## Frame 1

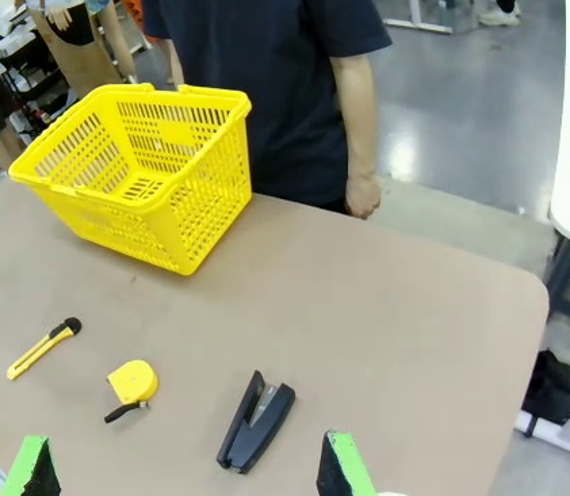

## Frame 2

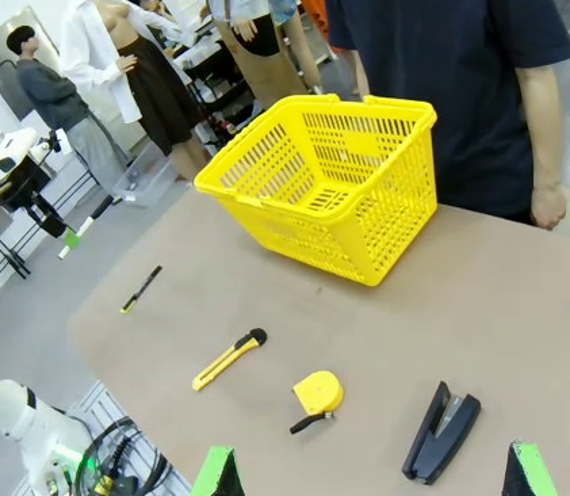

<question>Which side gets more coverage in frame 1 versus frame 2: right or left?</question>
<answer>right</answer>
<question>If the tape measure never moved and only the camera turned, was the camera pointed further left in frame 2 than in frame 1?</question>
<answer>yes</answer>
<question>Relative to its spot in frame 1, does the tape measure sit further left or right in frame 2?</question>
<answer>right</answer>
